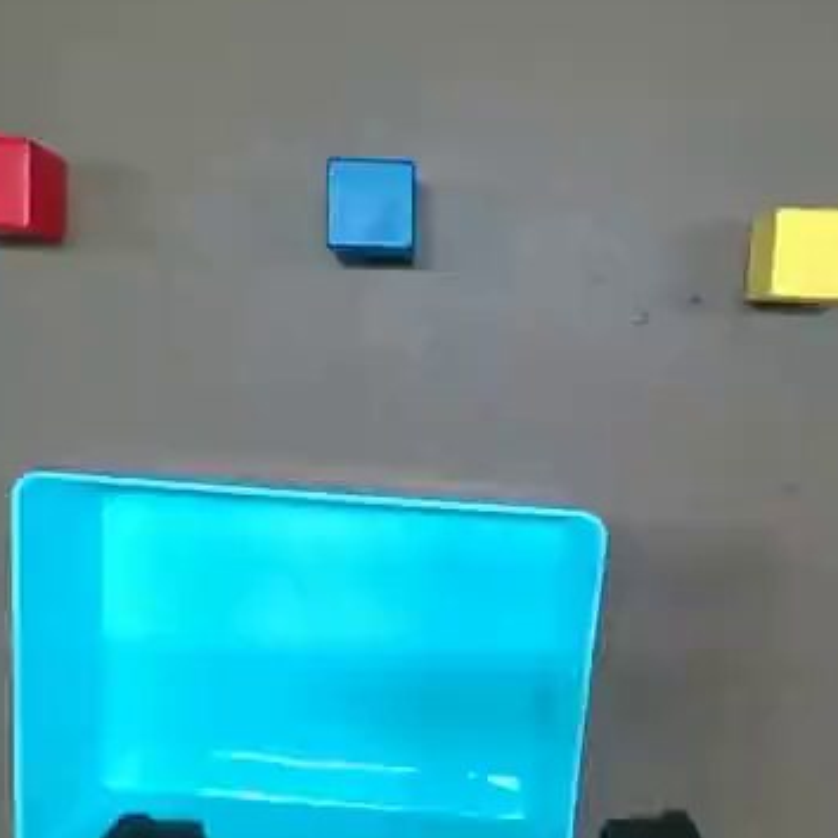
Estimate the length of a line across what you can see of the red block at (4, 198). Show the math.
Real span ~ 5.5 cm
Endpoints: (4, 136), (4, 237)
Span in the image = 237 - 136 = 101 px
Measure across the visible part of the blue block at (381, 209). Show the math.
Real span ~ 4.9 cm
Endpoints: (327, 209), (415, 209)
Span in the image = 415 - 327 = 88 px
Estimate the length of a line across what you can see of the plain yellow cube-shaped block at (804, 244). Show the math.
Real span ~ 5.2 cm
Endpoints: (804, 209), (804, 304)
Span in the image = 304 - 209 = 95 px
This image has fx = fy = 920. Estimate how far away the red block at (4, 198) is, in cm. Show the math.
Distance = focal length * real span / span in the image = 920 * 5.5 / 101 = 50.1 cm
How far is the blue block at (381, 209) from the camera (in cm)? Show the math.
Distance = focal length * real span / span in the image = 920 * 4.9 / 88 = 51.2 cm
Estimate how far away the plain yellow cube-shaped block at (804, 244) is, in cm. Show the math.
Distance = focal length * real span / span in the image = 920 * 5.2 / 95 = 50.4 cm
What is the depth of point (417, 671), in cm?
60.7
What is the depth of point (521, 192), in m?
0.56
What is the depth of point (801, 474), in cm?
58.8
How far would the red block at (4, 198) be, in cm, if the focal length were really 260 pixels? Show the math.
Distance = focal length * real span / span in the image = 260 * 5.5 / 101 = 14.2 cm
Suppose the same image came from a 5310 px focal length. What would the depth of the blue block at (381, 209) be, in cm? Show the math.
Distance = focal length * real span / span in the image = 5310 * 4.9 / 88 = 295.7 cm
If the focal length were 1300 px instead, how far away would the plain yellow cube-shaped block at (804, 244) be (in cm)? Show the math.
Distance = focal length * real span / span in the image = 1300 * 5.2 / 95 = 71.2 cm
